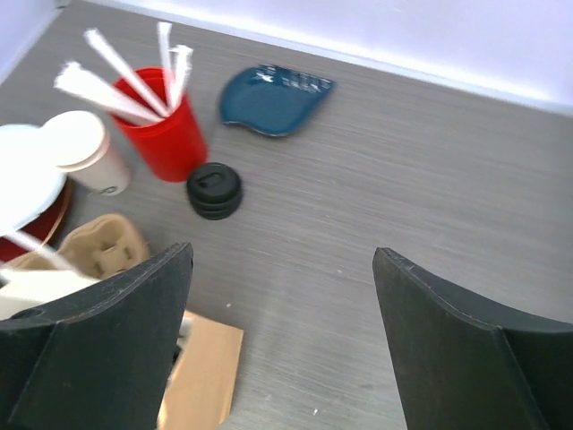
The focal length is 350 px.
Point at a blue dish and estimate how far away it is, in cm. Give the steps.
Pixel: (269, 98)
Edges: (224, 88), (314, 111)
Size in the image = sqrt((314 - 224)**2 + (111 - 88)**2) = 93 px
Actual size ~ 16.7 cm
Distance from the camera = focal length * actual size / size in the image = 350 * 16.7 / 93 = 62.8 cm
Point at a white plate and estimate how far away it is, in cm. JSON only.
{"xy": [30, 183], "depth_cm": 57.3}
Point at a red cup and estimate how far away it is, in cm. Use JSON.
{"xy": [172, 147], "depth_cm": 51.1}
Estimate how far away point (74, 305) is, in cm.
8.3
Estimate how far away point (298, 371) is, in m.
0.483
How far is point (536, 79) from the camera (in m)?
0.639
